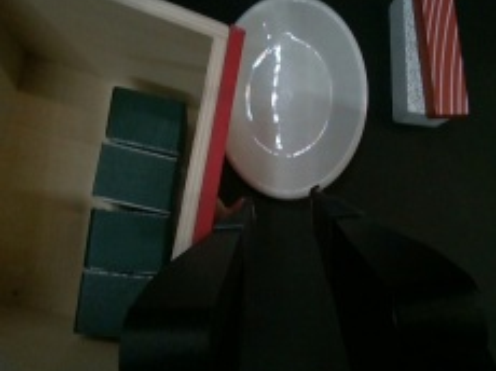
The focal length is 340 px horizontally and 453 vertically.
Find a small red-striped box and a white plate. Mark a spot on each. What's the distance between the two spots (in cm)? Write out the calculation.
Small red-striped box: at (441, 63), depth ≈ 22.5 cm
White plate: at (302, 98), depth ≈ 23.6 cm
Difference in the image plane ≈ 9.3 cm
Depth difference = 23.6 - 22.5 = 1.1 cm
Straight-line distance = sqrt(difference in the image plane^2 + depth difference^2) = sqrt(9.3^2 + 1.1^2) = 9.4 cm
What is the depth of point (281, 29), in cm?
23.6
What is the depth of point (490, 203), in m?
0.257
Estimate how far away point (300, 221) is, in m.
0.230
